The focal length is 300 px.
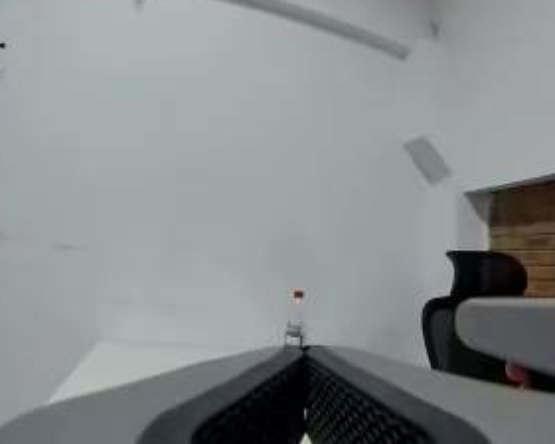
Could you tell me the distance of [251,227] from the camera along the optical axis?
1.069 metres

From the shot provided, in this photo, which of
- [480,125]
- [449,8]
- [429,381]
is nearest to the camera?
[429,381]

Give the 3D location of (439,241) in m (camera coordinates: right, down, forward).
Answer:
(0.708, 0.098, 1.202)

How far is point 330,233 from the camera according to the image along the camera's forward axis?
1.143 metres

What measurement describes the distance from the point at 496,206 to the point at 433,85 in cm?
62.1

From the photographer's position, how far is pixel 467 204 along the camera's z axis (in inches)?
45.32

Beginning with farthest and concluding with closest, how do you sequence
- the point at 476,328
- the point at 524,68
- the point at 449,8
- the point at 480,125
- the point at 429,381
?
the point at 449,8 > the point at 480,125 > the point at 524,68 > the point at 476,328 > the point at 429,381

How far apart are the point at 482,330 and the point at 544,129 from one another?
1.147 meters

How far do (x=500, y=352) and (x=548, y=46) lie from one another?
131.4cm

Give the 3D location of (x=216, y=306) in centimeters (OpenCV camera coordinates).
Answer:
(-21.2, 29.4, 101.7)

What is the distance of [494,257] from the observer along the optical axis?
85.2 centimetres

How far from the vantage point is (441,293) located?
3.811 ft

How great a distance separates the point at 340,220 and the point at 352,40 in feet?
2.902

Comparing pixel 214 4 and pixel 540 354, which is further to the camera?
pixel 214 4

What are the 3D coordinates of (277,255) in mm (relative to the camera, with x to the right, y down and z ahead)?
(-1, 123, 1085)

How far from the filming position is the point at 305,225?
3.677ft

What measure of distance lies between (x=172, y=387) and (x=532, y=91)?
4.432 ft

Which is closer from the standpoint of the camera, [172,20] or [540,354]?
[540,354]

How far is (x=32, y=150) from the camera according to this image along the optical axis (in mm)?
886

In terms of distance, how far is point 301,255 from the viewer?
110.8 centimetres

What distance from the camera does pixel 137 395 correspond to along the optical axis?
0.070 metres

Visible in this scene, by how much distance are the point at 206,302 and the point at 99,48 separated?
1040 millimetres

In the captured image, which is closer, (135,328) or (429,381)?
(429,381)
